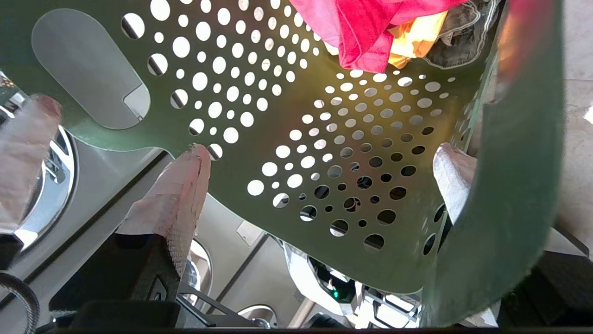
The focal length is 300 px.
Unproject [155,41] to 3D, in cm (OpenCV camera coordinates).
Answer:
(-12.6, -11.4, 26.9)

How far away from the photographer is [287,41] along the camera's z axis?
0.397m

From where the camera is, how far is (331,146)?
1.307 feet

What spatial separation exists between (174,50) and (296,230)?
222 mm

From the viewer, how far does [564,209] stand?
0.470 m

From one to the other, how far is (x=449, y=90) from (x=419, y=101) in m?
0.037

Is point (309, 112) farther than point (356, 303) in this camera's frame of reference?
No

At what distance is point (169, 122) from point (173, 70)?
2.07 inches

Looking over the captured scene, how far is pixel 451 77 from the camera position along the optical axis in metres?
0.386

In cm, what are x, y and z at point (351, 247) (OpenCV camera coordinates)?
(5.7, 8.2, 30.4)

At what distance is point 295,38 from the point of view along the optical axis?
1.327ft

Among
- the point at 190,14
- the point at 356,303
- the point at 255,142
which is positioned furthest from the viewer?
the point at 356,303

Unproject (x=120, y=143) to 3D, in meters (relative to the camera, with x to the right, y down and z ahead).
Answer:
(-0.164, -0.023, 0.278)

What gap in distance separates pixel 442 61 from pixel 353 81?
12.2 centimetres

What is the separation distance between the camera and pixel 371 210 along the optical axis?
1.063 ft

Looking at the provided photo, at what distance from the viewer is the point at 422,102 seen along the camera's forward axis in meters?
0.389

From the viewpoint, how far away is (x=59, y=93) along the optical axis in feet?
0.753

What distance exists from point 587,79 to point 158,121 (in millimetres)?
477

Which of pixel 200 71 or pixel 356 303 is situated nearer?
pixel 200 71

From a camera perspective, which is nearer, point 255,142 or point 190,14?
point 190,14

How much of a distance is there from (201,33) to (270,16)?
0.324ft

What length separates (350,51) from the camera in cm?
27.8

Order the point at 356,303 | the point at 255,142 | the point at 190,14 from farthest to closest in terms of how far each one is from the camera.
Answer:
1. the point at 356,303
2. the point at 255,142
3. the point at 190,14
